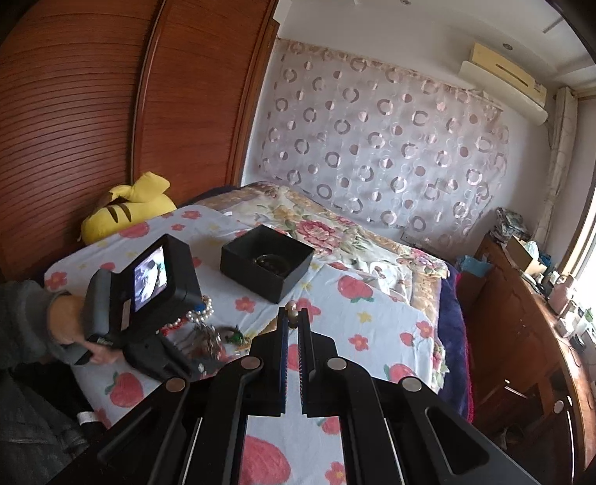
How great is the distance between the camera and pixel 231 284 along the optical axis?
1.333ft

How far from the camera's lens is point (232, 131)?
1.33 meters

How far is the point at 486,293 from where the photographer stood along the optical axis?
138.1 centimetres

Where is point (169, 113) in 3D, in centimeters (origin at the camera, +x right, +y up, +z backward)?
(-57.0, 58.8, -85.2)

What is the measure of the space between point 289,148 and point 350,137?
1.985ft

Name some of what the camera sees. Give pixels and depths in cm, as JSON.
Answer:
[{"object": "floral quilt", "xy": [334, 231], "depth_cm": 136.3}]

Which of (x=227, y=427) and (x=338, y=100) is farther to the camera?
(x=338, y=100)

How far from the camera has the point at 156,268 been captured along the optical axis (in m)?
0.19

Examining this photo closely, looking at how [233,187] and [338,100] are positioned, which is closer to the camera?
[233,187]

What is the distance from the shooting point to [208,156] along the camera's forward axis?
1.24 m

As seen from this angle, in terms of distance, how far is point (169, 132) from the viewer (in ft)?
2.99

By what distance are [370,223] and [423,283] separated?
3.866 feet

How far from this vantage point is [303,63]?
1.84 meters

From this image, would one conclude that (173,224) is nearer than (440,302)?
Yes

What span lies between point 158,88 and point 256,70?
690 mm

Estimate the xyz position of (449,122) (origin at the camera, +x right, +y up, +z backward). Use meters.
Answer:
(1.283, 1.037, -1.556)

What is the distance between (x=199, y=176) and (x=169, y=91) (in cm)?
54.2

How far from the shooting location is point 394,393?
2.52 inches
